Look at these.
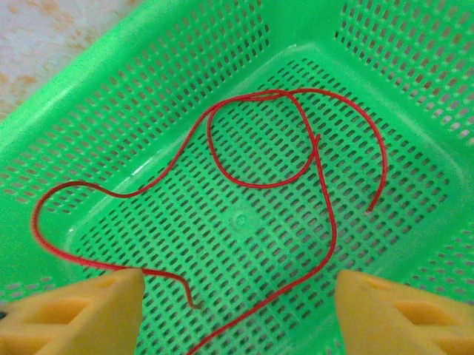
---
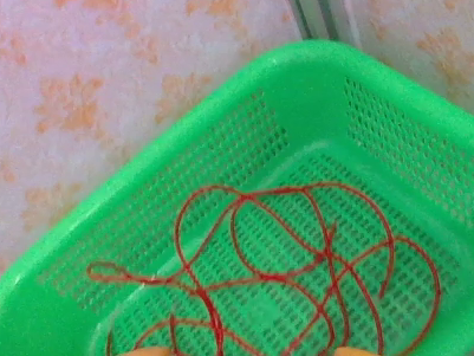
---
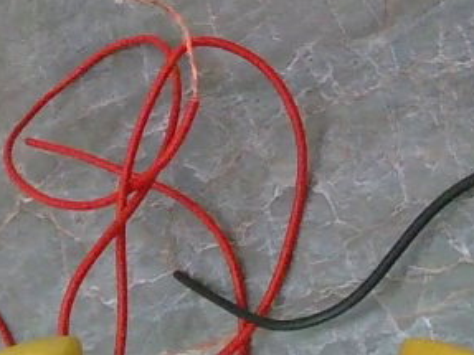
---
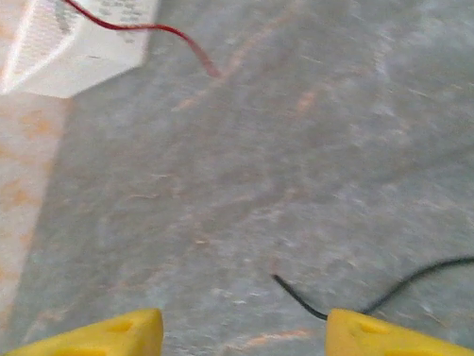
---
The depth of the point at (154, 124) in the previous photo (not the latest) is 254 millimeters.
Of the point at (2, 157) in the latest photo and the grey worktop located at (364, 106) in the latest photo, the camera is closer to the grey worktop located at (364, 106) in the latest photo.
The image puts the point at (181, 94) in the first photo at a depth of 242 millimeters.
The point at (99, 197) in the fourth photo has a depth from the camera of 493 millimeters.
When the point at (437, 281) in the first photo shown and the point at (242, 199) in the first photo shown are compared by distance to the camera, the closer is the point at (437, 281) in the first photo shown.
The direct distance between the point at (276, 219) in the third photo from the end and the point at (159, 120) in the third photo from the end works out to 131 millimeters.
